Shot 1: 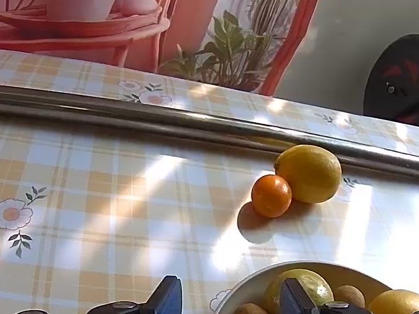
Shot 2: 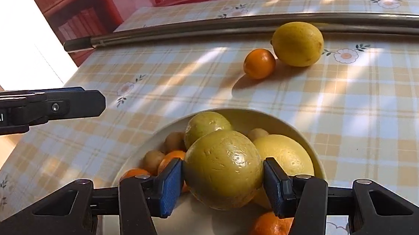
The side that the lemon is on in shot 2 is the right.
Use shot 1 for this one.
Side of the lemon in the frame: right.
